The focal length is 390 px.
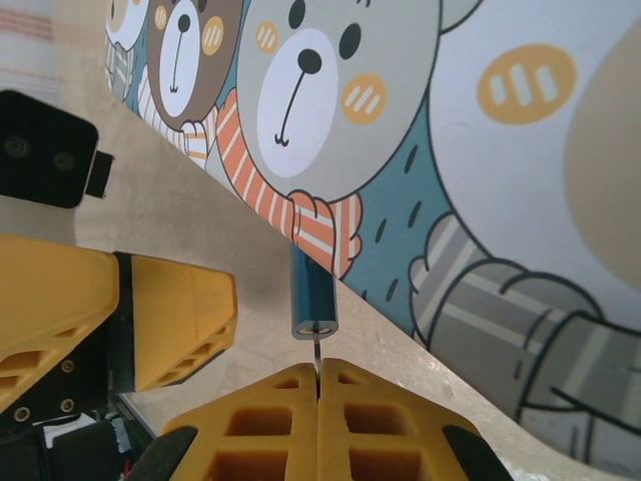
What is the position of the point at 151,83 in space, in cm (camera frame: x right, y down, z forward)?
(-4.5, -4.1, 10.3)

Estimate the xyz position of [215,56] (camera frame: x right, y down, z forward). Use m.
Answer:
(-0.022, -0.037, 0.079)

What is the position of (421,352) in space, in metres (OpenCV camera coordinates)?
(0.035, 0.040, 0.137)

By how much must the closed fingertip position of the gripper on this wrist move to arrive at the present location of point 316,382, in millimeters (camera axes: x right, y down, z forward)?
(-2, -6, -13)

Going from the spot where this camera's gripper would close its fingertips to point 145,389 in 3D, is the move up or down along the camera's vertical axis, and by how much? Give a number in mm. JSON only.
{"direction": "down", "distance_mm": 25}

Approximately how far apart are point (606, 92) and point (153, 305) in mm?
162

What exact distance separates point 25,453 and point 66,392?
0.950 ft

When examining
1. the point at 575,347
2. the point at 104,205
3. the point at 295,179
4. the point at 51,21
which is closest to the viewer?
the point at 575,347

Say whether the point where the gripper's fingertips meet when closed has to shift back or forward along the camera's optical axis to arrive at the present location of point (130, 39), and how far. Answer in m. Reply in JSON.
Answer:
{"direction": "forward", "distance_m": 0.020}

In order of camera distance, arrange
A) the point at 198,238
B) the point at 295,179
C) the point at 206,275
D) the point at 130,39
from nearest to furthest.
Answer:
the point at 295,179 → the point at 130,39 → the point at 206,275 → the point at 198,238

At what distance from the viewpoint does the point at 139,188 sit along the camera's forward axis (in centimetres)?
33.6

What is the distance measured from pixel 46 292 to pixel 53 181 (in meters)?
0.095

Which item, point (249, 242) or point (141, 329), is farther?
point (249, 242)

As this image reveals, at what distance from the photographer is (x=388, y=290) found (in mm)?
51

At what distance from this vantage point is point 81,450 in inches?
14.70

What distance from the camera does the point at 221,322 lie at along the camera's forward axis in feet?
0.462

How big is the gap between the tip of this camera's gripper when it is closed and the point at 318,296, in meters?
0.023

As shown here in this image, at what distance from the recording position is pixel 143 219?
13.25 inches

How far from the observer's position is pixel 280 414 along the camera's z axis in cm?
7.3

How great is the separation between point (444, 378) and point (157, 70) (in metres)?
0.127

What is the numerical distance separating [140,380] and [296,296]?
10.4 centimetres

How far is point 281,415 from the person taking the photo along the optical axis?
2.86 inches

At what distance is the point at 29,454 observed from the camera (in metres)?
0.352

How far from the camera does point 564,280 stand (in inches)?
1.45

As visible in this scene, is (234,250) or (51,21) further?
(51,21)

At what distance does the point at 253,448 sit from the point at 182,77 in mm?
79
